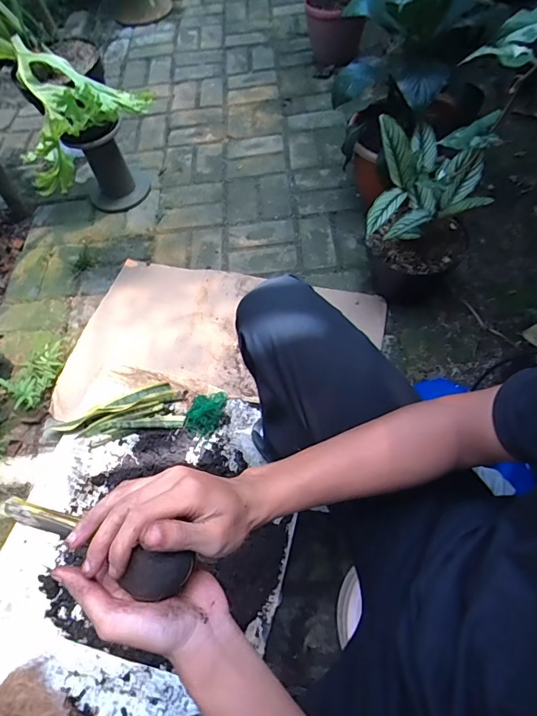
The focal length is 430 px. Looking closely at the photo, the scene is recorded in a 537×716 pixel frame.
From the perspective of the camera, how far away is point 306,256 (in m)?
1.148

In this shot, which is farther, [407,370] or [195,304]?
[195,304]

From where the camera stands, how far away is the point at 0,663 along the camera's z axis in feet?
2.372

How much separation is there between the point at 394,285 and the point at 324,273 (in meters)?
0.183

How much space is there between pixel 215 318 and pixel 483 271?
2.213 feet

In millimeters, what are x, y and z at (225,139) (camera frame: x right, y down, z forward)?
(-149, -749, 1466)

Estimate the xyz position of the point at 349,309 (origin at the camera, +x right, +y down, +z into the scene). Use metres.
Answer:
(0.198, -0.120, 1.047)

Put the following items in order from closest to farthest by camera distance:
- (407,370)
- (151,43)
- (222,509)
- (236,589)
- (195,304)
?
(222,509)
(236,589)
(407,370)
(195,304)
(151,43)

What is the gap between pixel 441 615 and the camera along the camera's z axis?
0.388 m

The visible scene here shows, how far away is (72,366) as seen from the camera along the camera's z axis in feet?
3.349

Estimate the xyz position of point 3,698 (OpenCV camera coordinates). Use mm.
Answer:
(-403, 518, 648)

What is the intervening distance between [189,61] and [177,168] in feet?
2.204

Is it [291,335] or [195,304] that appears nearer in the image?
[291,335]

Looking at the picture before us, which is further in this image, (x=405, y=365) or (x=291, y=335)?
(x=405, y=365)

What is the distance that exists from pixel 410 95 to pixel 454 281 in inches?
16.56

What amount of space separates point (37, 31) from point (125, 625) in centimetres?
121.8

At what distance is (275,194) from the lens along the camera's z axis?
1290mm

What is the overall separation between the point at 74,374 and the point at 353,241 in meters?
0.789

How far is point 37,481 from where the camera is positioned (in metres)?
0.915

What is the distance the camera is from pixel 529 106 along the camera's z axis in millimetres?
1285

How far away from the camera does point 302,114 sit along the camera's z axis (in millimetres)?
1480

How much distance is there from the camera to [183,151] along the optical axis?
1443mm

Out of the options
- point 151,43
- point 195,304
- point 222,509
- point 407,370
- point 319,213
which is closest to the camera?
point 222,509
